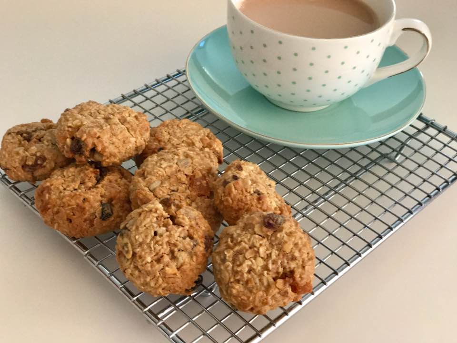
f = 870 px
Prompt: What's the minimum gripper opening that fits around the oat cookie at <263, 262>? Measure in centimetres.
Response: Roughly 5.0 cm.

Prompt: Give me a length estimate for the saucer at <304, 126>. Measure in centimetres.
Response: Roughly 14.8 cm.

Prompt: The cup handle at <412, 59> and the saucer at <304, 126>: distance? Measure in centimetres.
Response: Roughly 8.1 cm.

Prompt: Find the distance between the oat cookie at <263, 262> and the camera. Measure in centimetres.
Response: Roughly 43.5 cm.

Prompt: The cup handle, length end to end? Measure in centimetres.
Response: Roughly 5.4 cm.

